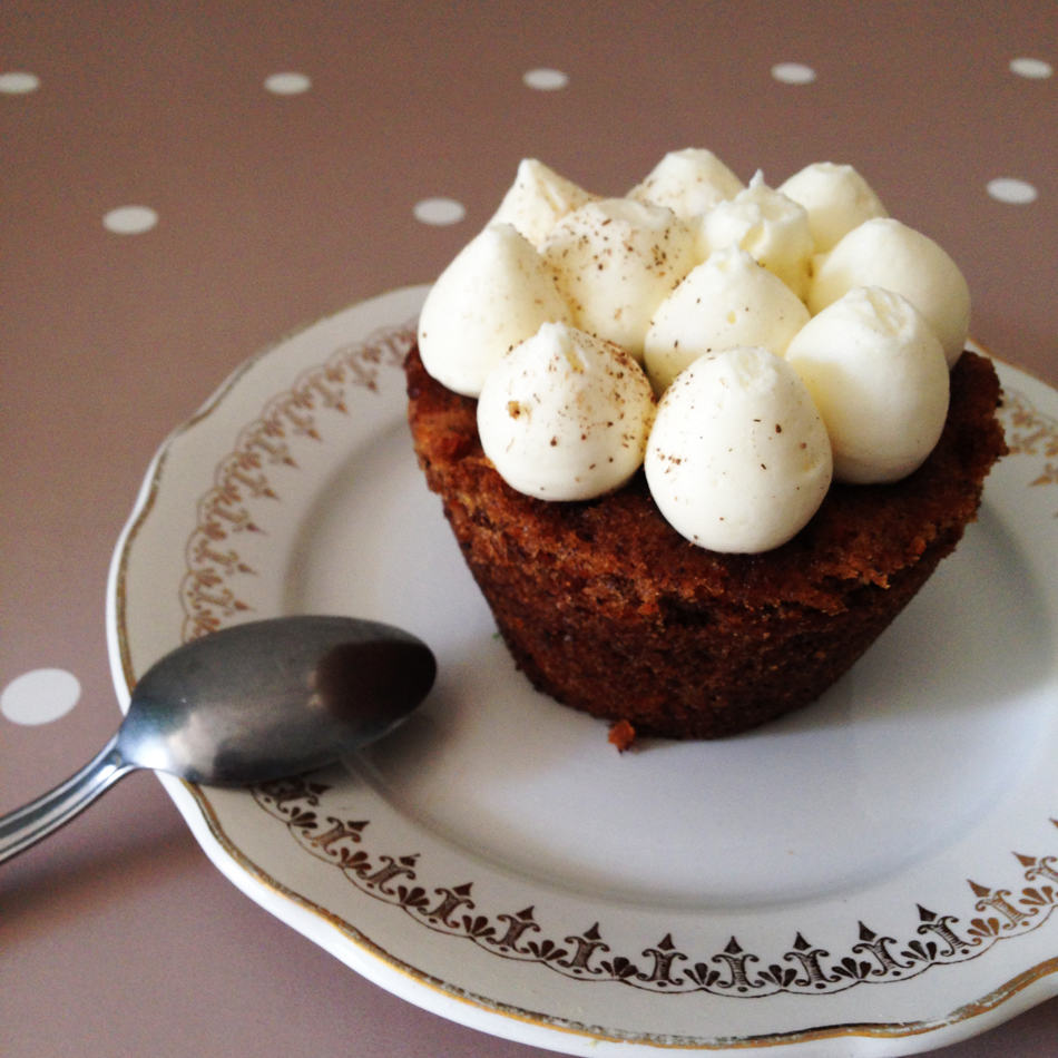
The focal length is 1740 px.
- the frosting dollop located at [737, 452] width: 2.3 centimetres
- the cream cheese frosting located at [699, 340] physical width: 6.5 centimetres
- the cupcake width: 7.0 centimetres
